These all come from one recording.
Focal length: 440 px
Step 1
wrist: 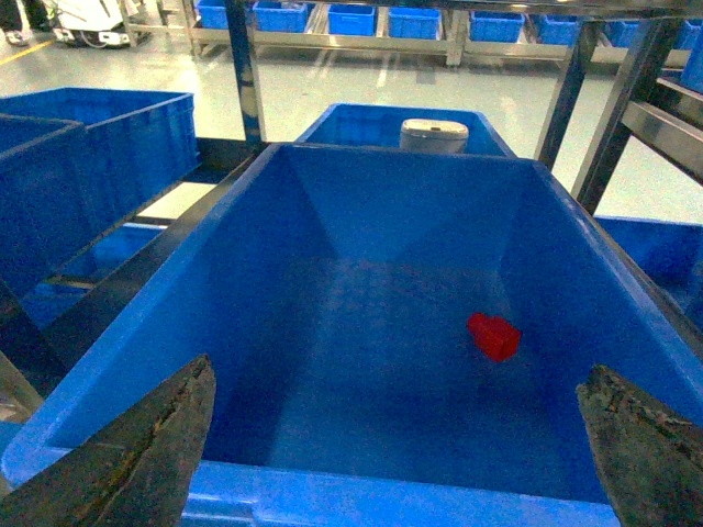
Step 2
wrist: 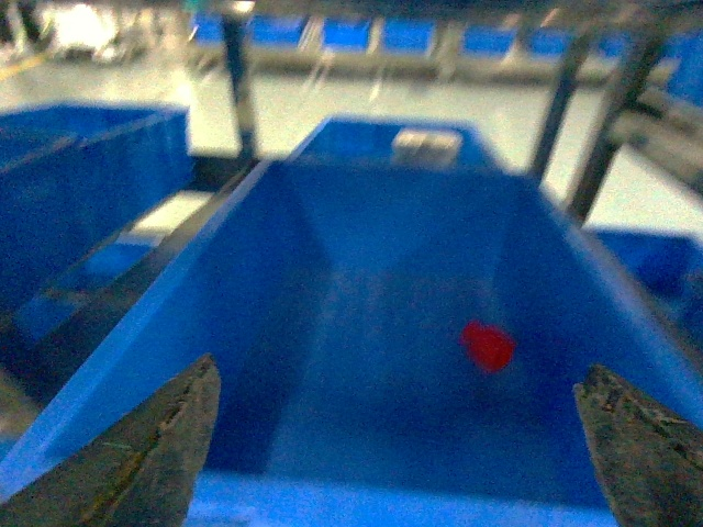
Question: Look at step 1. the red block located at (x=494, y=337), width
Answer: 0.045 m

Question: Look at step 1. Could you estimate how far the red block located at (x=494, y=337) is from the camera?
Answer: 0.485 m

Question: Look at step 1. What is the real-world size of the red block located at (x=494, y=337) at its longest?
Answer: 0.064 m

